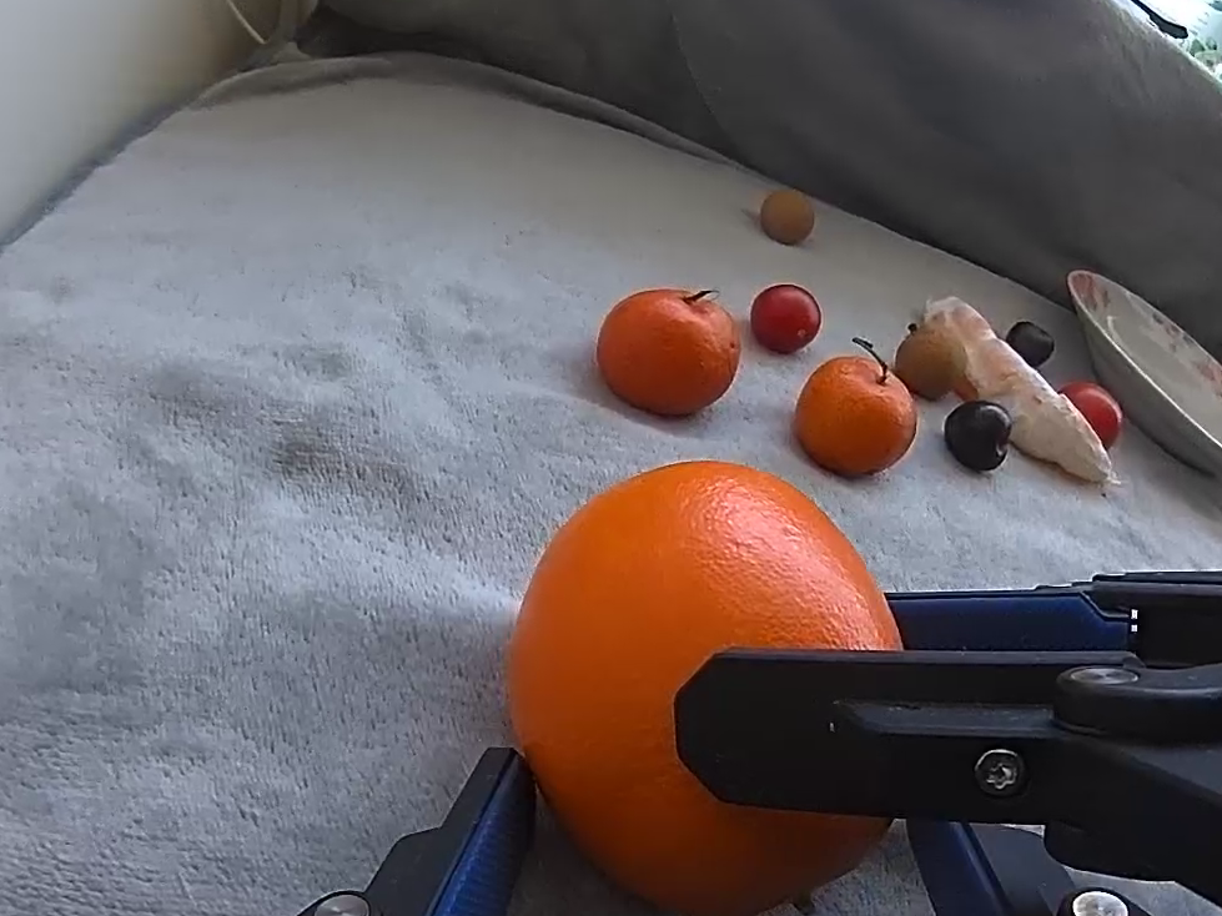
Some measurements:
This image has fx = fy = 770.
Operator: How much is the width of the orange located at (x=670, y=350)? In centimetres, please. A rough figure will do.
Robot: approx. 4cm
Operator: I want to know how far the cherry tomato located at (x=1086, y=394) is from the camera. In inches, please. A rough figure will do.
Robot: approx. 12in
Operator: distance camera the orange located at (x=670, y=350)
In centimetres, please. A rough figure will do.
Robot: approx. 20cm
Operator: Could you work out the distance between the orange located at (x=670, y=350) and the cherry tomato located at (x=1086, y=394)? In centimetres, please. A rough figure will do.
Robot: approx. 20cm
